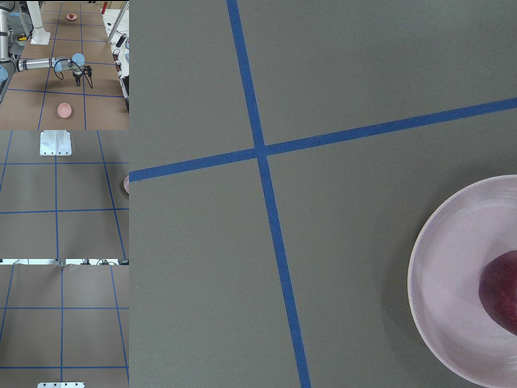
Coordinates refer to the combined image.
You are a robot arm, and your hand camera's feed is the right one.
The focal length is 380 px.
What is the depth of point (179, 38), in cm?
37.8
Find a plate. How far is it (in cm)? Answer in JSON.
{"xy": [448, 281], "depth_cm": 37.0}
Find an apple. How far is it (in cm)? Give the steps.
Pixel: (509, 292)
Endpoints: (503, 254), (503, 327)
Span in the image = 327 − 254 = 73 px
Real span ≈ 6.4 cm
Depth = focal length × real span ÷ span in the image = 380 × 6.4 ÷ 73 = 33.3 cm
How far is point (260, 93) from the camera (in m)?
0.378
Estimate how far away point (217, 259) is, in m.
0.378
